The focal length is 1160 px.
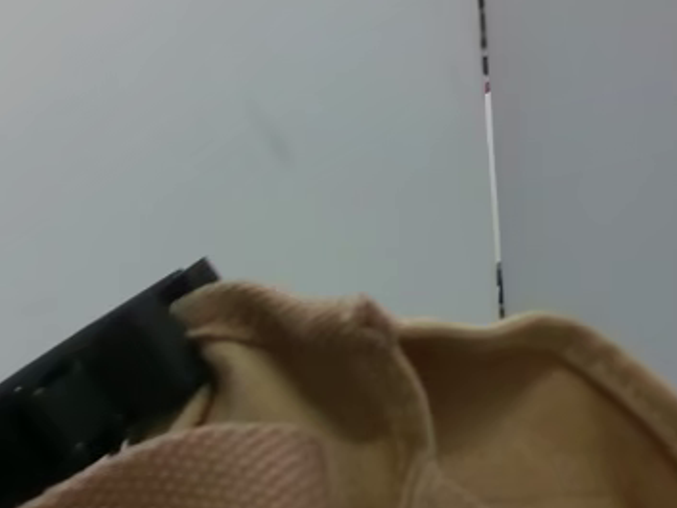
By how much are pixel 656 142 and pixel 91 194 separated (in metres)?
0.357

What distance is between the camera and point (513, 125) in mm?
831

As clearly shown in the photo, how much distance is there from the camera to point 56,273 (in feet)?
2.470

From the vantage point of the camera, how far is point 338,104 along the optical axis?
0.818 metres

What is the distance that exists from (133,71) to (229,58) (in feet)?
0.217

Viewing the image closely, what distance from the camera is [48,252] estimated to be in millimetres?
752

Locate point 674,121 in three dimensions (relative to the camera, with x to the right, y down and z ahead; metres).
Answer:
(0.193, -0.076, 0.680)

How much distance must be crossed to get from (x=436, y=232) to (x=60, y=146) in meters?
0.270

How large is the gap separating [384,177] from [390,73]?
74mm

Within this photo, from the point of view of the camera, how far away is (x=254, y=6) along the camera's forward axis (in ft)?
2.631

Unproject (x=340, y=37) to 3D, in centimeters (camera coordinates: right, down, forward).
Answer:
(0.1, -15.2, 82.0)

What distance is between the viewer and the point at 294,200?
2.642 feet

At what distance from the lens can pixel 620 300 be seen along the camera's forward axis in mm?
739

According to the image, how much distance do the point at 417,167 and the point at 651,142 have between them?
0.611 feet

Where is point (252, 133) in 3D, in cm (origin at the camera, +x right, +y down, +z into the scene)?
(-5.9, -8.3, 79.7)

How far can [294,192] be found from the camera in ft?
2.643

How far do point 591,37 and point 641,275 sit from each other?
154 millimetres

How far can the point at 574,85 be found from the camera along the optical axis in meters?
0.763
